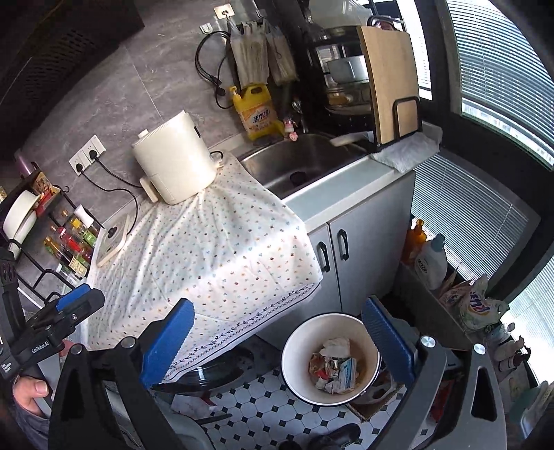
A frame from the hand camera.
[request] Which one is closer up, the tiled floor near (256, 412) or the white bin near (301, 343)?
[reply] the white bin
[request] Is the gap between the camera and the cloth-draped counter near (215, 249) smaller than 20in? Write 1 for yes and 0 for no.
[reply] 1
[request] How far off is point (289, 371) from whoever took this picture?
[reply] 465mm
